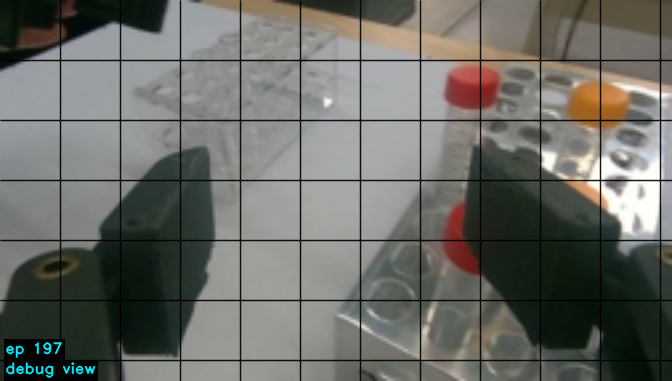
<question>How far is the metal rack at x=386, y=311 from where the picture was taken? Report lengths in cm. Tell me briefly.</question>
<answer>I'd say 17.3 centimetres.</answer>
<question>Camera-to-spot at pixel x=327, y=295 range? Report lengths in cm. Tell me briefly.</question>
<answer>It's roughly 26.2 centimetres from the lens.</answer>
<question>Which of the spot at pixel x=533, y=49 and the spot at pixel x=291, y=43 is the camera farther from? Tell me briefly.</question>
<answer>The spot at pixel x=533, y=49 sits farther back.</answer>
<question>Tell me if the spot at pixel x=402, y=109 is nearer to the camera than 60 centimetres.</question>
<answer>Yes</answer>
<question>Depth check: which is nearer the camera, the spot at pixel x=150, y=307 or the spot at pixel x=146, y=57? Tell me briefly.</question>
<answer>Closer: the spot at pixel x=150, y=307</answer>
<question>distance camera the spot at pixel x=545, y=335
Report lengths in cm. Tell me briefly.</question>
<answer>Depth: 8.0 centimetres.</answer>
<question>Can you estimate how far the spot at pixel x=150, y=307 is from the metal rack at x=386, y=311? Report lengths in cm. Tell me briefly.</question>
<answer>11.7 centimetres</answer>
